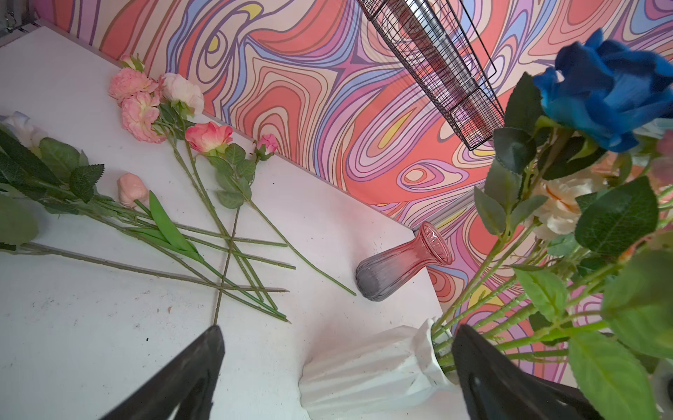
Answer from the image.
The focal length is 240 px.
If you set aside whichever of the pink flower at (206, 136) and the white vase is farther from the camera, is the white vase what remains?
yes
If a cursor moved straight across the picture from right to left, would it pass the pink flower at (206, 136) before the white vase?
no
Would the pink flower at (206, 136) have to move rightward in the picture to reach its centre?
yes
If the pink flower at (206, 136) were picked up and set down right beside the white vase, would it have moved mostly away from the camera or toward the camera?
toward the camera
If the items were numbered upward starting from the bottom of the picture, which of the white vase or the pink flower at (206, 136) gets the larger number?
the pink flower
